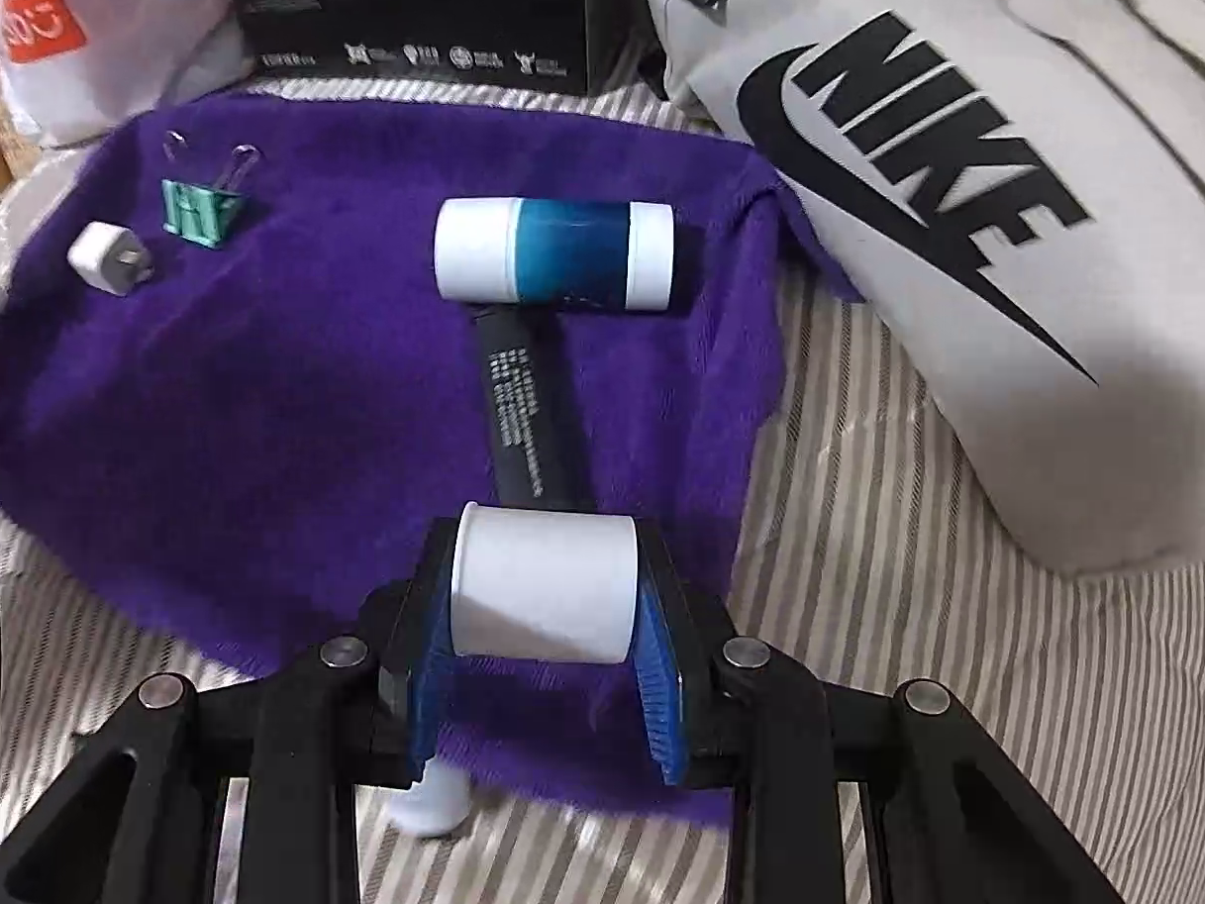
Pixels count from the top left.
Is the sign of range_to(the white cylinder near (544, 593)) minus range_to(the blue-and-white cylinder near (555, 253)) negative or positive? Answer in JSON.
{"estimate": "negative"}
Which of the blue-and-white cylinder near (555, 253) or the white cylinder near (544, 593) survives longer if the picture is cropped upward from its bottom? Answer in JSON.
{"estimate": "the blue-and-white cylinder"}
Were the two exactly the same model, which would appear bigger in this gripper's view, the blue-and-white cylinder near (555, 253) or the white cylinder near (544, 593)? Answer in JSON.
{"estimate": "the white cylinder"}
